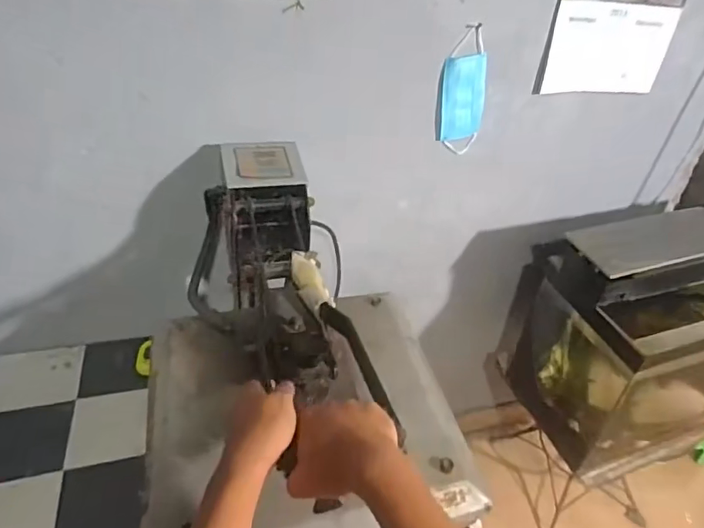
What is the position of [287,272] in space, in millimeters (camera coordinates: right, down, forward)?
(-91, 10, 753)

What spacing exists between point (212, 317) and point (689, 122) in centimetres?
129.0

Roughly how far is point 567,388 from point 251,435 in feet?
3.281

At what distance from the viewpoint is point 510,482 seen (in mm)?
1717

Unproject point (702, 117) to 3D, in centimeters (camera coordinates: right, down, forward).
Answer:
(93.5, -39.1, 126.0)

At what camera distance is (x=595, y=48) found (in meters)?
1.025

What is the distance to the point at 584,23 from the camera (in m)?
0.994

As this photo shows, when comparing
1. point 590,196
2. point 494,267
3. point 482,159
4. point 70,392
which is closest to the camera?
point 70,392

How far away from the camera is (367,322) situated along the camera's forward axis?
2.839 feet

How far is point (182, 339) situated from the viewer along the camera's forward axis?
0.762 meters

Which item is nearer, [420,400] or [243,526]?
[243,526]

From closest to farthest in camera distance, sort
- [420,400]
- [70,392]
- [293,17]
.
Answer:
[420,400] → [293,17] → [70,392]

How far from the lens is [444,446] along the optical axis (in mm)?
646

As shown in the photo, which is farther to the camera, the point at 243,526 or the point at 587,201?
the point at 587,201

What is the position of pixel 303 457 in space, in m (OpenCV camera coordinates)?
(-0.039, 0.165, 0.455)

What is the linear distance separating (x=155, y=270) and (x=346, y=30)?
58.2 centimetres

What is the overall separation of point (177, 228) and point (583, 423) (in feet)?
3.330

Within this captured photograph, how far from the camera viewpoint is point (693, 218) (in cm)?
122.0

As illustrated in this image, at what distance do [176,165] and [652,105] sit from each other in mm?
1186

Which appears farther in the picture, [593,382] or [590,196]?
[590,196]

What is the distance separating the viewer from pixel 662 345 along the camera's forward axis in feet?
3.228

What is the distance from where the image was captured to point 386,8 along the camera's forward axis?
0.874 m

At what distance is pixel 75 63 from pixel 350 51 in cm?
47.3
